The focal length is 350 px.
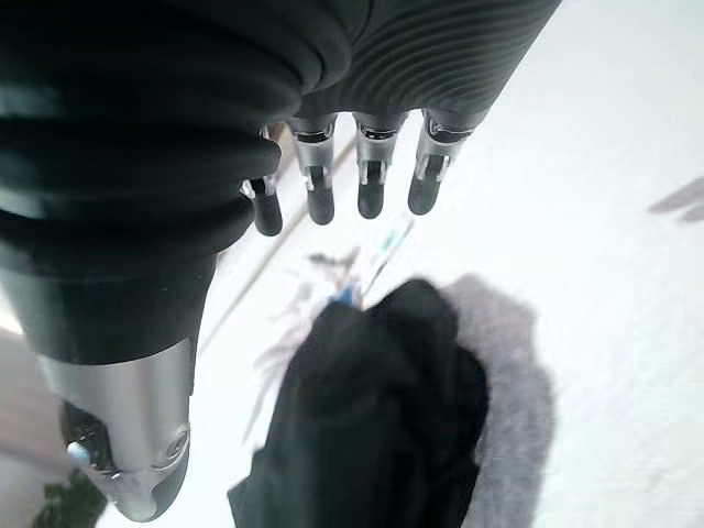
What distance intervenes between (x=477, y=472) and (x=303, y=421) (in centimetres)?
13.4

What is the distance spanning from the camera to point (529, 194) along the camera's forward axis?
34.4 cm

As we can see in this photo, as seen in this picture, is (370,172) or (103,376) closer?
(103,376)

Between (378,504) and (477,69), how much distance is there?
255 mm

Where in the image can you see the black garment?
(373, 418)

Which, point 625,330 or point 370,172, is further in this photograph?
point 625,330

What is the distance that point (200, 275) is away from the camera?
0.067 m

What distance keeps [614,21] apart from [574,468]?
0.452 m

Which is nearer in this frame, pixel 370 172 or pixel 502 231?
pixel 370 172

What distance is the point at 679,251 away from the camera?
0.720 feet

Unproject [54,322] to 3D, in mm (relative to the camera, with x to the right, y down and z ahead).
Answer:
(-47, 7, 58)

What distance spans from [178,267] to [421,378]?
244mm

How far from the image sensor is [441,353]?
0.288m

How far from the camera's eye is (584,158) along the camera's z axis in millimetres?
312

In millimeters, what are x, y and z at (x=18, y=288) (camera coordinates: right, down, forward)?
(-50, 1, 55)

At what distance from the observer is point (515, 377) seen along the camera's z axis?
0.265 m

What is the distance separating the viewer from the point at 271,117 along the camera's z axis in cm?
6.2

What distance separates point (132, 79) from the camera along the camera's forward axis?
4.4cm
